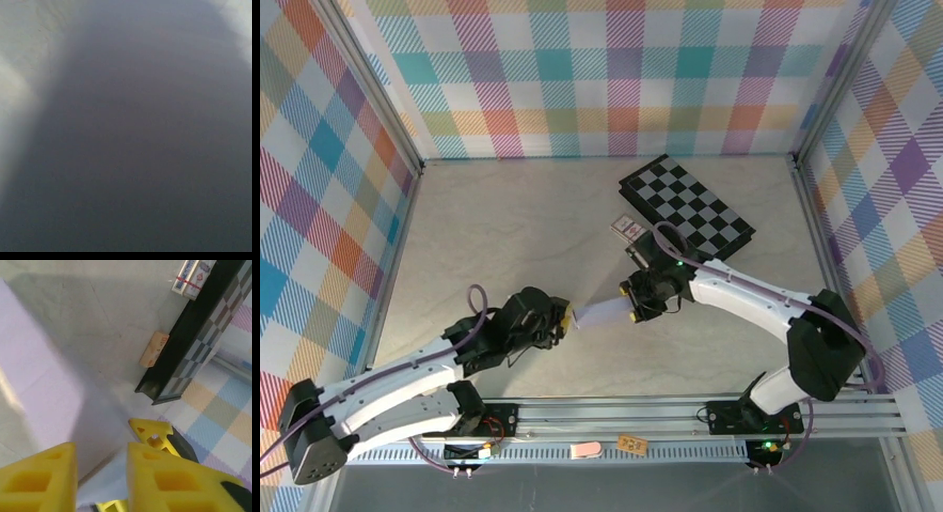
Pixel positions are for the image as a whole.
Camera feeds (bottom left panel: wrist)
1. In which lateral direction, left or right, does the paper box at (33, 372) sit relative to the gripper?
left
2. gripper cam: up or down to line up with the paper box at (33, 372)?
up
3. Looking down the gripper's axis, how far ahead of the tips is the paper box at (33, 372)?
0.045 m
